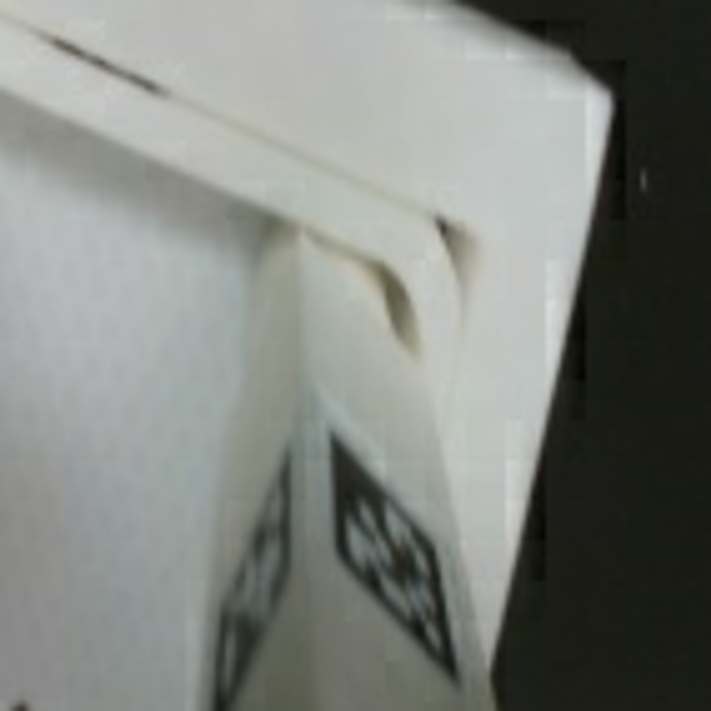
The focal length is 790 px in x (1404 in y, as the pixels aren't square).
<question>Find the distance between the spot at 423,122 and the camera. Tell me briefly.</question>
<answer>Maybe 0.154 m.</answer>
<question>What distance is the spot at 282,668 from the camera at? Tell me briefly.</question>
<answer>0.092 m, roughly.</answer>
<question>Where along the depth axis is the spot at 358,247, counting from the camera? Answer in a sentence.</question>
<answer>The spot at 358,247 sits about 0.158 m away.</answer>
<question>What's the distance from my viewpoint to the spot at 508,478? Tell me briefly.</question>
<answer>0.170 m or so.</answer>
